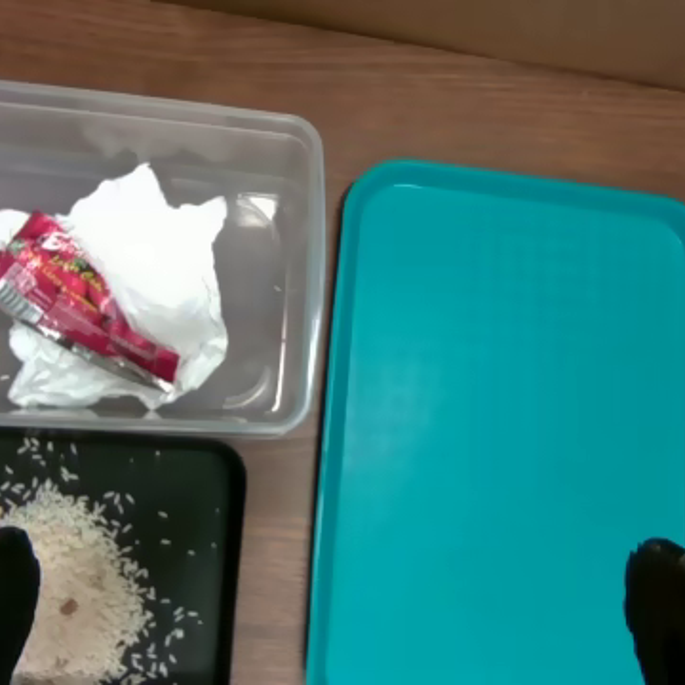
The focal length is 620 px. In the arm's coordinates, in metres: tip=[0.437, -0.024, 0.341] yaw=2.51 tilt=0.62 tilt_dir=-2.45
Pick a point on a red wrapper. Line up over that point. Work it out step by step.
Red wrapper: at (42, 284)
Going straight down, the gripper lands at: (247, 462)
Error right in the picture ≈ -0.130 m
Error up in the picture ≈ 0.110 m
Picture right, in the arm's axes = (cos(yaw), sin(yaw)) = (cos(2.51), sin(2.51)) = (-0.807, 0.590)
Picture up, in the arm's axes = (-sin(yaw), cos(yaw)) = (-0.590, -0.807)
Move = error right × picture right + error up × picture up = -0.130 × (-0.807, 0.590) + 0.110 × (-0.590, -0.807) = (0.040, -0.165) m
Target = tip + move = (0.437, -0.024) + (0.040, -0.165) = (0.477, -0.189) m
Length of the move = √(0.040² + (-0.165)²) = 0.170 m
Lined up already (within 0.02 m)? 0.170 ≥ 0.02, so no
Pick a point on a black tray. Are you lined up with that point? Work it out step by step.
Black tray: at (183, 474)
Going straight down, the gripper lands at: (247, 462)
Error right in the picture ≈ -0.044 m
Error up in the picture ≈ -0.008 m
Picture right, in the arm's axes = (cos(yaw), sin(yaw)) = (cos(2.51), sin(2.51)) = (-0.807, 0.590)
Picture up, in the arm's axes = (-sin(yaw), cos(yaw)) = (-0.590, -0.807)
Move = error right × picture right + error up × picture up = -0.044 × (-0.807, 0.590) + (-0.008) × (-0.590, -0.807) = (0.040, -0.020) m
Target = tip + move = (0.437, -0.024) + (0.040, -0.020) = (0.477, -0.044) m
Length of the move = √(0.040² + (-0.020)²) = 0.045 m
Lined up (within 0.02 m)? 0.045 ≥ 0.02, so no
